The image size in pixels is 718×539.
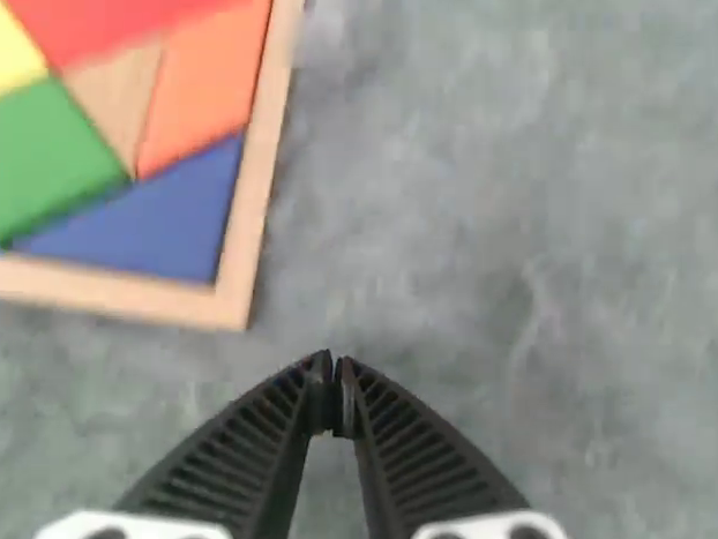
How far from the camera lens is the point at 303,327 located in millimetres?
146

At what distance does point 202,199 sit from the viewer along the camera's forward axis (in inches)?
5.43

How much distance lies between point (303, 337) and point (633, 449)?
0.353 feet

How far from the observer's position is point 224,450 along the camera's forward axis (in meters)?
0.090

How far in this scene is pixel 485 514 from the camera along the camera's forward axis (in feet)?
0.258

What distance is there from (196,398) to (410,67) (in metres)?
0.119

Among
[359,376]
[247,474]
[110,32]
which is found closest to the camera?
[247,474]

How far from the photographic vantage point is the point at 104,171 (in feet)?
0.431

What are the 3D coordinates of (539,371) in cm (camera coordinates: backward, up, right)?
(-16.0, -3.1, 5.5)

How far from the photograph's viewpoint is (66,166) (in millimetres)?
129

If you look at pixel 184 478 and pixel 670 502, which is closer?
pixel 184 478

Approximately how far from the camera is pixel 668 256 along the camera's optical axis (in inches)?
7.04

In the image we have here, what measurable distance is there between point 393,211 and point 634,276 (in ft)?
0.277

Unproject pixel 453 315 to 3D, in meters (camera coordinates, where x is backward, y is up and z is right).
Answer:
(-0.157, -0.014, 0.028)

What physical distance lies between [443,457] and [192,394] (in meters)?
0.074

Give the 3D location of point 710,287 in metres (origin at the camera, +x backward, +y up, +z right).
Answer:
(-0.180, -0.006, 0.120)

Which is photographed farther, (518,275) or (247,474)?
(518,275)

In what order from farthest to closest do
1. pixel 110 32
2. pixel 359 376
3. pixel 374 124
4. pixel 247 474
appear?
pixel 374 124, pixel 110 32, pixel 359 376, pixel 247 474

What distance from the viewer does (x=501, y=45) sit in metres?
0.179

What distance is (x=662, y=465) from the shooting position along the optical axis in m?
0.164

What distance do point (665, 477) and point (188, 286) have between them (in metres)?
0.154

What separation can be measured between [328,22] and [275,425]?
0.125 meters

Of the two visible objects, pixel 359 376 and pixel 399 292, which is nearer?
pixel 359 376
